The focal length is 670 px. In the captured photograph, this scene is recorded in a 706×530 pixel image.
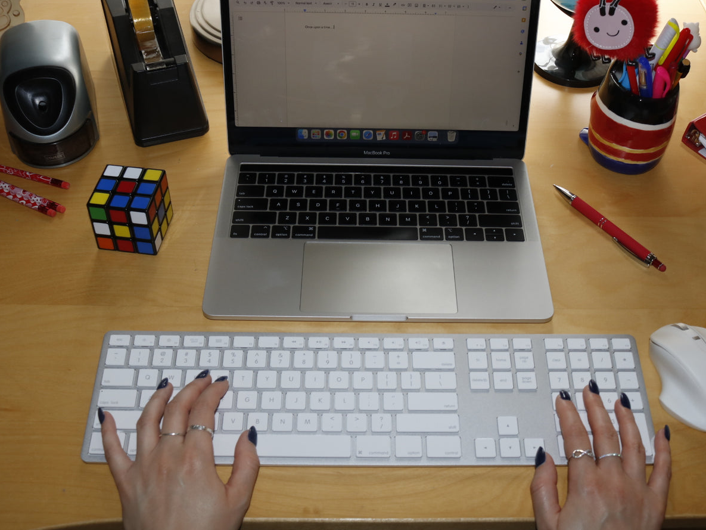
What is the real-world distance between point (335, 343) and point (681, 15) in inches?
36.8

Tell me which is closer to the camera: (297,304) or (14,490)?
(14,490)

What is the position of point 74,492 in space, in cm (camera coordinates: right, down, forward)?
(-28, 23, 68)

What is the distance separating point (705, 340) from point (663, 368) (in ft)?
0.18

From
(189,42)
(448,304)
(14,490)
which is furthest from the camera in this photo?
(189,42)

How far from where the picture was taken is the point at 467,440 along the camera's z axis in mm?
697

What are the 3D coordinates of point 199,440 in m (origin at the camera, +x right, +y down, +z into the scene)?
(-0.16, 0.18, 0.69)

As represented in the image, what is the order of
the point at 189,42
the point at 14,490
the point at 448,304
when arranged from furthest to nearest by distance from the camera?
the point at 189,42 → the point at 448,304 → the point at 14,490

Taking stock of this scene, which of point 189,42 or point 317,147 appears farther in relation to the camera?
point 189,42

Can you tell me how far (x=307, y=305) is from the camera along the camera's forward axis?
808 mm

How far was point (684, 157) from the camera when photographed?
39.0 inches

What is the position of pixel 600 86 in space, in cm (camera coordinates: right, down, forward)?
(35, -25, 94)

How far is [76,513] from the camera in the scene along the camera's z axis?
670 millimetres

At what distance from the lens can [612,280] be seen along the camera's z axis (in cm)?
85

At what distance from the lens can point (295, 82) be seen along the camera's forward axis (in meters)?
0.89

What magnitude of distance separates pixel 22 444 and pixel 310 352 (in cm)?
31

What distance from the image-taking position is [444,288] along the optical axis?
823mm

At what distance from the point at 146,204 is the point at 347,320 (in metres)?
0.28

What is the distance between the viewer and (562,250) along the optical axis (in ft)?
2.87

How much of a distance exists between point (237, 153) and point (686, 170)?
0.66 meters

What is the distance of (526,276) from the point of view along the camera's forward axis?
32.7 inches

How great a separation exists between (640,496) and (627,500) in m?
0.01
